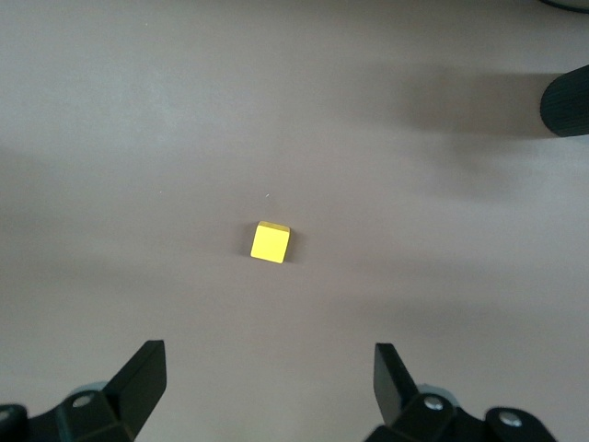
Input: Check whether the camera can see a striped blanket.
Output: no
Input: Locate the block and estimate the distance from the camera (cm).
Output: (271, 241), 54 cm
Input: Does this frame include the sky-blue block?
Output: no
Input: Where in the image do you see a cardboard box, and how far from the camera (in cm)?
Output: I can't spot any cardboard box.
